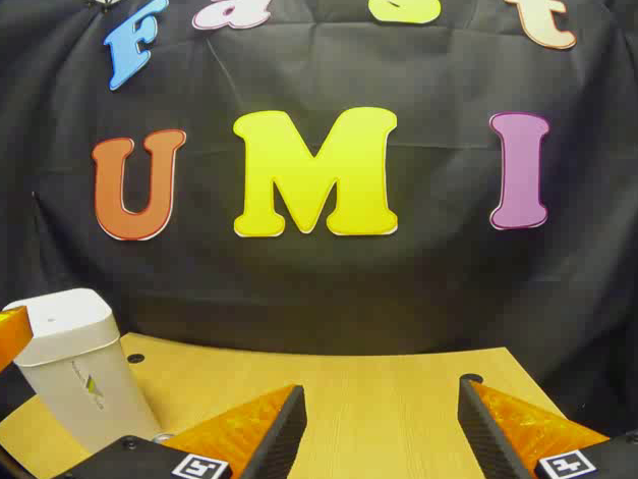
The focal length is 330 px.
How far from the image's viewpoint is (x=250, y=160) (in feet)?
2.33

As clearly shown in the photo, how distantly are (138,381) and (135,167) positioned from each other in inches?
23.40

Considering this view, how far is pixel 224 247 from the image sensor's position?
74.3 centimetres

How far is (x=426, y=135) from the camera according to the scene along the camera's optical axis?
25.40 inches

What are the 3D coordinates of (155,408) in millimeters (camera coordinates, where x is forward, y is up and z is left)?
(549, -395, 374)

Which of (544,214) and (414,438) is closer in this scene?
(414,438)

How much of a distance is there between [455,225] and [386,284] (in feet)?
0.70

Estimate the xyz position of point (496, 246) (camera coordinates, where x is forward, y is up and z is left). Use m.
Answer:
(0.651, -0.017, -0.391)

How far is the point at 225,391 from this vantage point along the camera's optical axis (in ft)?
2.06

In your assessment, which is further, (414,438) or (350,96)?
(350,96)

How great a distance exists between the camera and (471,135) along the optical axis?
0.62 metres

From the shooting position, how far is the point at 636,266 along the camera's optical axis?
0.56 m

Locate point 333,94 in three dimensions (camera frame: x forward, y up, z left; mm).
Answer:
(674, 370, -19)

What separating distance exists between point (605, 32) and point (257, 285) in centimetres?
122.6

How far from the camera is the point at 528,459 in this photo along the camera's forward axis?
0.06 metres

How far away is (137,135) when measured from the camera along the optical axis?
73.0 centimetres

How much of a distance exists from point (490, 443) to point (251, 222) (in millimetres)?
686

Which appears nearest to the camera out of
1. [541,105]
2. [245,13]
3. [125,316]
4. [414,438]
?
[414,438]

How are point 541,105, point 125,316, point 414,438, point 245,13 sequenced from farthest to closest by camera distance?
point 125,316 > point 245,13 > point 541,105 > point 414,438

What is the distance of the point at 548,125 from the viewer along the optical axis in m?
0.57

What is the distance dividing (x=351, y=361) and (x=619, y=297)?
0.75 meters

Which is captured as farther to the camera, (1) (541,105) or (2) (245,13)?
(2) (245,13)

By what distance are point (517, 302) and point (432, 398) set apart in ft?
1.11
